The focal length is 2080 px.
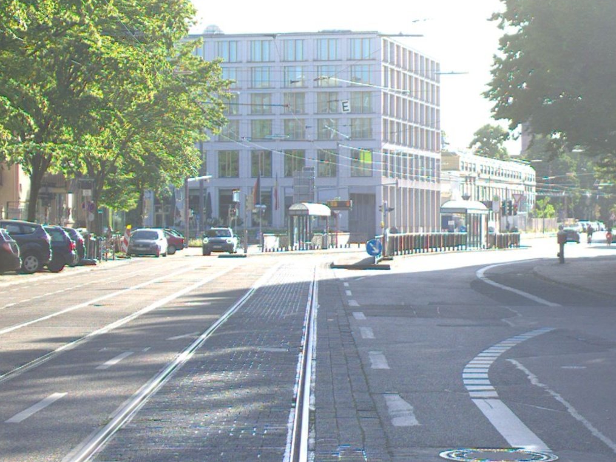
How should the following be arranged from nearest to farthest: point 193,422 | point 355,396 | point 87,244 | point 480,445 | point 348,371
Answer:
point 480,445 → point 193,422 → point 355,396 → point 348,371 → point 87,244

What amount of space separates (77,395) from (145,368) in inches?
122

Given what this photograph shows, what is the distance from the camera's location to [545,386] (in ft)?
60.7

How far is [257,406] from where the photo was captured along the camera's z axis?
54.6 ft

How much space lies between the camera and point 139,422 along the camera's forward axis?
51.4 feet

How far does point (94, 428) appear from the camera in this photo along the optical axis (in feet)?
49.4

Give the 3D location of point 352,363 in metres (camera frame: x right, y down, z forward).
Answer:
(0.45, 1.35, 21.35)

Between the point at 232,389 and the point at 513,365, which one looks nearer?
the point at 232,389

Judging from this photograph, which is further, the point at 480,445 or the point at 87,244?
the point at 87,244

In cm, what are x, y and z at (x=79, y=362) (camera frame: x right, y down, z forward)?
(-238, 136, 2168)

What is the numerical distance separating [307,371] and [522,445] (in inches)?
249

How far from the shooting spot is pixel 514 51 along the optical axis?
226 feet

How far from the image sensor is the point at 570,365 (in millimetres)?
20914

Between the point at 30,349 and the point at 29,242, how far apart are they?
37313mm

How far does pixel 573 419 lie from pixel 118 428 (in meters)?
3.52

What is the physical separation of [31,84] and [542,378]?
4670 centimetres

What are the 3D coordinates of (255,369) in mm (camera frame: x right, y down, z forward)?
(-524, 1364, 20611)

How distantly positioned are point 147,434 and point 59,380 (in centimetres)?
469

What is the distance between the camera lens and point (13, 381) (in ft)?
63.2

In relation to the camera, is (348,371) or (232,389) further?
(348,371)

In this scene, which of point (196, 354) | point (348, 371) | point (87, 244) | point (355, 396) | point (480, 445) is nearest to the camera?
point (480, 445)

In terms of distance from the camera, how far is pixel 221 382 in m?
19.0

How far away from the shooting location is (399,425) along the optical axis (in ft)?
49.4
